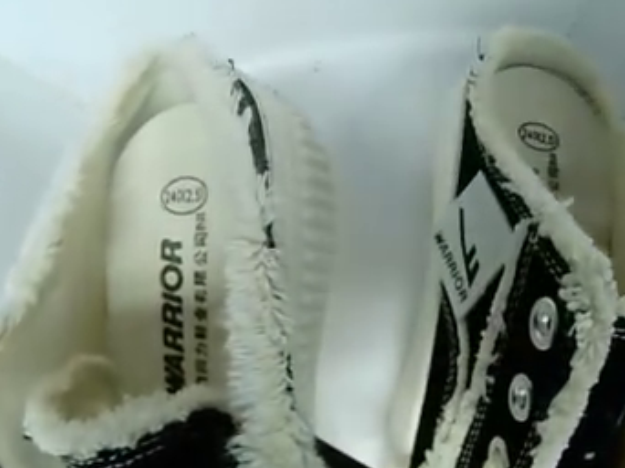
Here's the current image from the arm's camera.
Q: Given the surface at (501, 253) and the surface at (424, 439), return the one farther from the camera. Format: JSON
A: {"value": "surface at (424, 439)"}
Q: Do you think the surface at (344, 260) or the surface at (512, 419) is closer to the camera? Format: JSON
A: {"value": "surface at (512, 419)"}
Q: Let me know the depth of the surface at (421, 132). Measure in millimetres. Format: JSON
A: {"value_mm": 171}
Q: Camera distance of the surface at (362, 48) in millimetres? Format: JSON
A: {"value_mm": 185}
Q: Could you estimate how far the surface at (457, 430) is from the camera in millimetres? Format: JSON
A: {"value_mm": 101}
